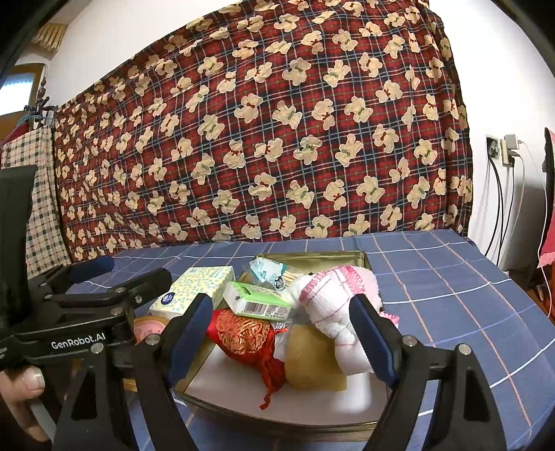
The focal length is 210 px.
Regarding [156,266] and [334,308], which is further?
[156,266]

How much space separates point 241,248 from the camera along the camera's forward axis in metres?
0.559

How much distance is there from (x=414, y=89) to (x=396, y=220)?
0.378m

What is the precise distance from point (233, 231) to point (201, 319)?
1.691 feet

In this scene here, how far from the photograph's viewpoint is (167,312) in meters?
0.249

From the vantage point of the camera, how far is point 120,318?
0.235ft

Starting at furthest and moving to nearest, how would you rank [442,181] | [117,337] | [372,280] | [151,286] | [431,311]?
[442,181] → [431,311] → [372,280] → [151,286] → [117,337]

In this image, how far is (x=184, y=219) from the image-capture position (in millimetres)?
595

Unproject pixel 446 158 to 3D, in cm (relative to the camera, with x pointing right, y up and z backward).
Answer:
(46.7, 22.6, -43.2)

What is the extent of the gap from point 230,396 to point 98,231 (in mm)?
959

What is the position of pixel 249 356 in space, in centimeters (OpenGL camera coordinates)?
(-3.0, -11.5, -18.4)

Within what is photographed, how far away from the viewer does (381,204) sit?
0.516m

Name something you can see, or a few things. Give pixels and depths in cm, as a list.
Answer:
- yellowish block [312, 361]: 17.1 cm
- green tissue pack [256, 301]: 21.6 cm
- gold tin [360, 258]: 34.6 cm

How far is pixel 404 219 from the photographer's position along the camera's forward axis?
20.52 inches

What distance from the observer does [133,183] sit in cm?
55.8

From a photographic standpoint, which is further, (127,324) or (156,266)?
(156,266)

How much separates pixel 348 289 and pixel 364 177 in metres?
0.416

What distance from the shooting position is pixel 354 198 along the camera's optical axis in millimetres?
526
